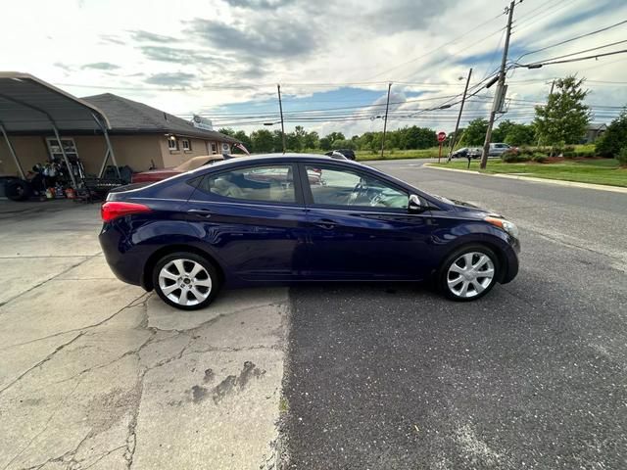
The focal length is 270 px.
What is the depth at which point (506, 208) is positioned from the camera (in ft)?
24.8

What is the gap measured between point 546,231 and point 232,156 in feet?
20.0

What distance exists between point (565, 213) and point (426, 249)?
6.42 m

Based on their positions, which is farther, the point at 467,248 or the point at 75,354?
the point at 467,248

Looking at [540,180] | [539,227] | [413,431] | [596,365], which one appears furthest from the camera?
[540,180]

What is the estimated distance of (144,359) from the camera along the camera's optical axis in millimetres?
2229

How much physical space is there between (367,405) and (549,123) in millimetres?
30984

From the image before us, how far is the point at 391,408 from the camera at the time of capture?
177 cm

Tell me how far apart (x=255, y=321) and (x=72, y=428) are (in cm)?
142

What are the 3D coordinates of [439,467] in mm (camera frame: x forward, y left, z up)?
(1443, -681, -1259)

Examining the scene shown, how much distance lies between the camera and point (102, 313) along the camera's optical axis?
2904mm

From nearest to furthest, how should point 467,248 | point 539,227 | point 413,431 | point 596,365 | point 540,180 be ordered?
1. point 413,431
2. point 596,365
3. point 467,248
4. point 539,227
5. point 540,180

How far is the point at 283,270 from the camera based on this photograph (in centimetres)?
287

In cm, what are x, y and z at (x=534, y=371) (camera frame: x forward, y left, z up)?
(204, -169, -105)

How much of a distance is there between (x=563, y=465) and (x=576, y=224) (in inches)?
247

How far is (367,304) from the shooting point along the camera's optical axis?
2934 mm

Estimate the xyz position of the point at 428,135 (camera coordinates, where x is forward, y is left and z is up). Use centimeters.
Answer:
(7912, -3414, 2950)

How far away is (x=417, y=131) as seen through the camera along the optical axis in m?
79.9

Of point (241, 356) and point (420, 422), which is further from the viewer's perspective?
point (241, 356)

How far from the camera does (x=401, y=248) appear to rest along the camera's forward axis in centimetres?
281

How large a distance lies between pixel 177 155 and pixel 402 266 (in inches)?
602

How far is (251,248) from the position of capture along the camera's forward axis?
2746 millimetres

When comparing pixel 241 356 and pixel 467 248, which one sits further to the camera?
pixel 467 248
